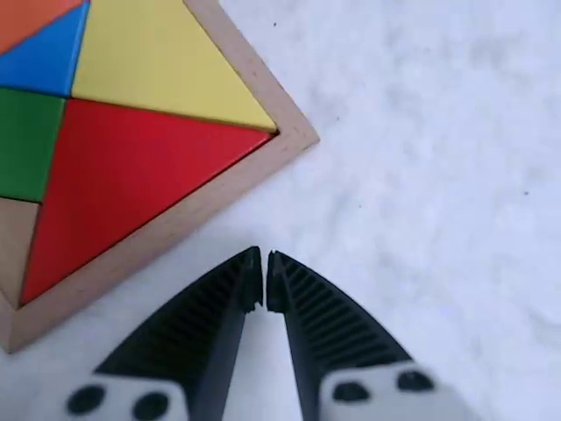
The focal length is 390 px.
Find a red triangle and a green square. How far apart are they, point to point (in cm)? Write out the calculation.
Red triangle: at (127, 162), depth ≈ 12.7 cm
Green square: at (30, 116), depth ≈ 12.6 cm
Difference in the image plane ≈ 3.4 cm
Depth difference = 12.7 − 12.6 = 0.1 cm
Distance = √(difference in the image plane² + depth difference²) = √(3.4² + 0.1²) = 3.4 cm
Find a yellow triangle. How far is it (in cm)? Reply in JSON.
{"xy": [149, 57], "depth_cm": 12.9}
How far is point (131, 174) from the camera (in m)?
0.13
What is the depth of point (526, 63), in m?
0.14
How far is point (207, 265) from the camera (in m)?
0.13
